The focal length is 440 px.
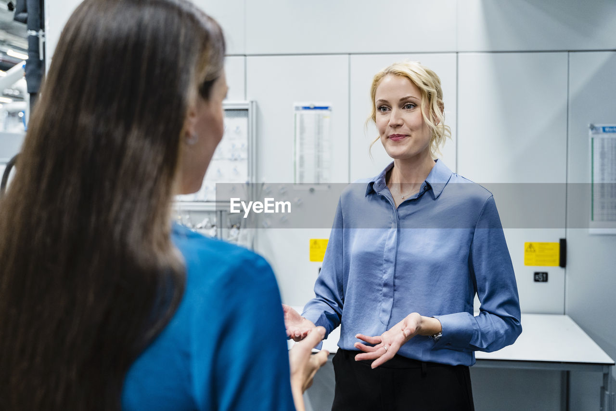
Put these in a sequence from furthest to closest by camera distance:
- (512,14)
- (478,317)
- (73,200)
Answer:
(512,14) > (478,317) > (73,200)

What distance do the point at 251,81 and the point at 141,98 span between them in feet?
7.15

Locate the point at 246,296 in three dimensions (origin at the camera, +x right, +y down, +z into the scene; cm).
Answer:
(-6, 9, 44)

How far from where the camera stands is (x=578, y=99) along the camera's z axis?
2326 millimetres

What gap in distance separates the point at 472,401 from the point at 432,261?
1.36ft

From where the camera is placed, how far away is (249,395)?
0.45 m

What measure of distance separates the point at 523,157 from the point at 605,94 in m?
0.53

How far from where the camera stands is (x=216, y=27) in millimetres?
499

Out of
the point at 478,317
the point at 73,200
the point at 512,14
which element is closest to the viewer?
the point at 73,200

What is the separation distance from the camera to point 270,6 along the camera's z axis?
8.14ft

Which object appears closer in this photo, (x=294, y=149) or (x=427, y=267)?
(x=427, y=267)

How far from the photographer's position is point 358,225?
137 centimetres

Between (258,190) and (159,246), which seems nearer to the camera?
(159,246)

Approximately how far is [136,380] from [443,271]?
37.0 inches

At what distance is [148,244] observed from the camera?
0.42 m

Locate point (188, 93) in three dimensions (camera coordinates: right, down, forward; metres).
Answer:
(-0.12, -0.11, 0.45)

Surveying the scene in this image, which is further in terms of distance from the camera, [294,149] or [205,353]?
[294,149]

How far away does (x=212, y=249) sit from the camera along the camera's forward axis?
458 mm

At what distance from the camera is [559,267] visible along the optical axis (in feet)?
7.73

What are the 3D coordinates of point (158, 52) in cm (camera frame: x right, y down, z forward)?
(-15, -15, 44)

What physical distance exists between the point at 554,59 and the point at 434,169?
1.51m

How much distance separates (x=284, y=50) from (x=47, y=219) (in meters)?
2.24

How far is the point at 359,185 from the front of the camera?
1438 millimetres
